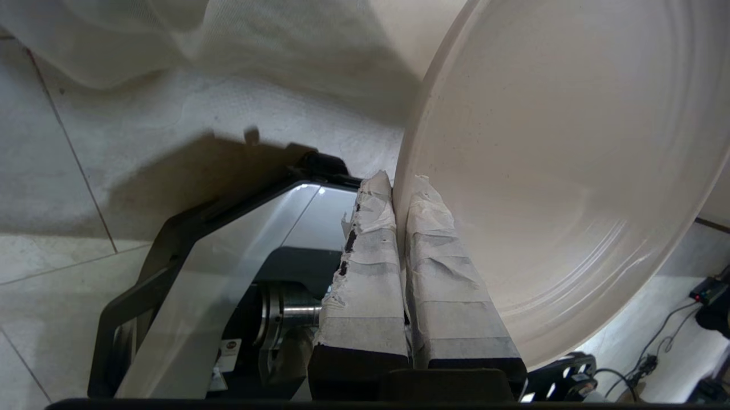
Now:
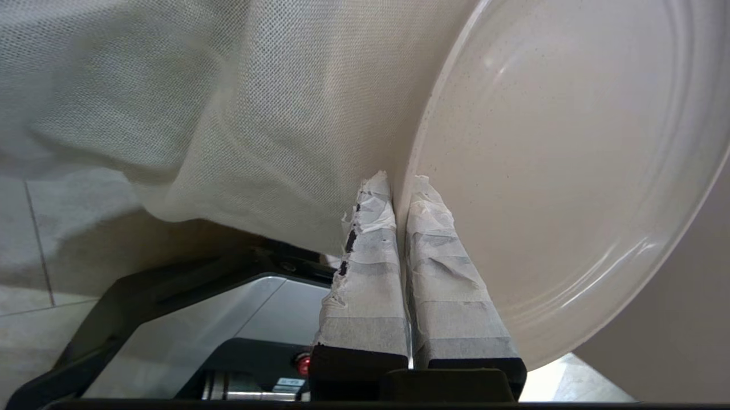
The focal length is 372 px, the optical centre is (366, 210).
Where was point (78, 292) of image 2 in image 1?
[135, 238]
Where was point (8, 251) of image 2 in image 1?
[67, 204]
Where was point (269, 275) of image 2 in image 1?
[304, 183]
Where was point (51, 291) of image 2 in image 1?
[112, 239]
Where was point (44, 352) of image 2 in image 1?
[117, 294]
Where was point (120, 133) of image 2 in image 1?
out of view
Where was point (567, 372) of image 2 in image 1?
hidden
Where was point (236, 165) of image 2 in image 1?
out of view
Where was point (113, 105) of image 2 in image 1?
out of view
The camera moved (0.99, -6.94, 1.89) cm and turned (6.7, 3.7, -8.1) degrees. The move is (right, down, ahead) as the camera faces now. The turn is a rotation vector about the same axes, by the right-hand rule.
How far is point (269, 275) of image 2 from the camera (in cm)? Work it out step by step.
Match in image 1: (304, 183)
Lens distortion: small
With the camera's turn undone = (304, 183) rotated by (-6.7, -3.7, 8.1) degrees = (281, 216)
Disparity in y = 216 - 275 = -59 px
Pixels from centre = 216 - 210 = 6 px
Depth = (focal length * move down - pixels from centre * move ahead) / disparity = (372 * (-6.94) - 6 * 1.89) / (-59) = (-2581.68 - 11.34) / (-59) = -2593.02 / (-59) = 43.9 cm
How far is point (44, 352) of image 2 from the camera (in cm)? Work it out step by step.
Match in image 1: (117, 294)
Lens distortion: small
With the camera's turn undone = (117, 294) rotated by (-6.7, -3.7, 8.1) degrees = (59, 305)
Disparity in y = 305 - 352 = -47 px
Pixels from centre = 305 - 210 = 95 px
Depth = (focal length * move down - pixels from centre * move ahead) / disparity = (372 * (-6.94) - 95 * 1.89) / (-47) = (-2581.68 - 179.55) / (-47) = -2761.23 / (-47) = 58.7 cm
